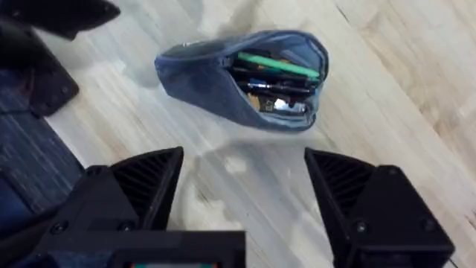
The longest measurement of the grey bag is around 22.1 cm.
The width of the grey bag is 11.7 cm.
